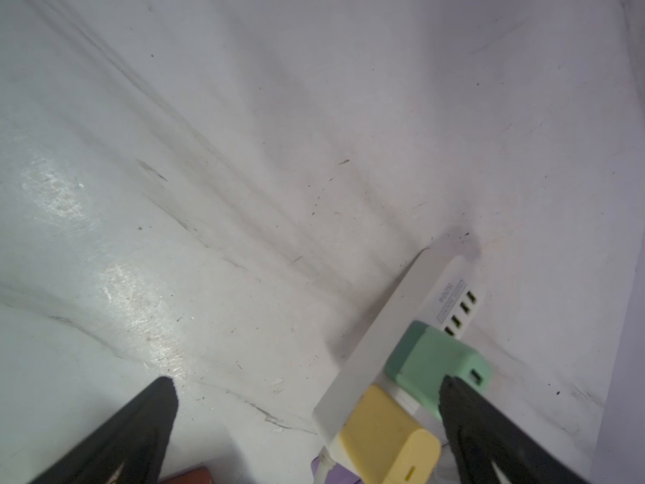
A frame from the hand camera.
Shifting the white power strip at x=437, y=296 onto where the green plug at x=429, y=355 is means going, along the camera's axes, 1.7 cm to the left, 3.1 cm down and 2.7 cm back.
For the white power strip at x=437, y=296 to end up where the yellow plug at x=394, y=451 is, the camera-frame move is 4.7 cm to the left, 7.3 cm down and 4.9 cm back.
